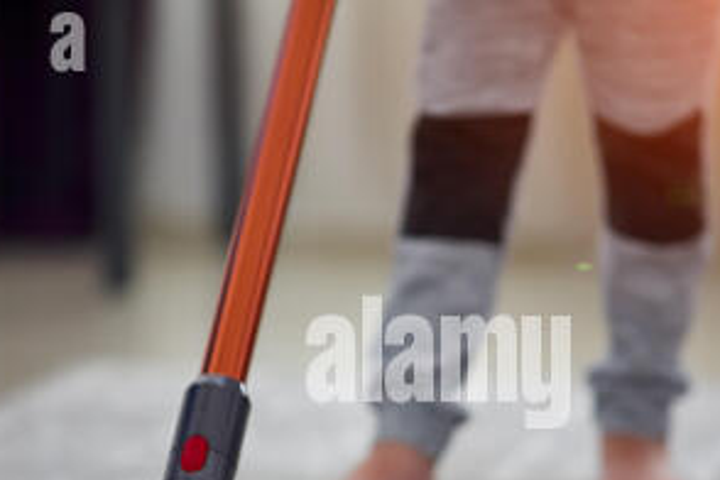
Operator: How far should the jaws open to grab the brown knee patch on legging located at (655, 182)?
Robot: 0.09 m.
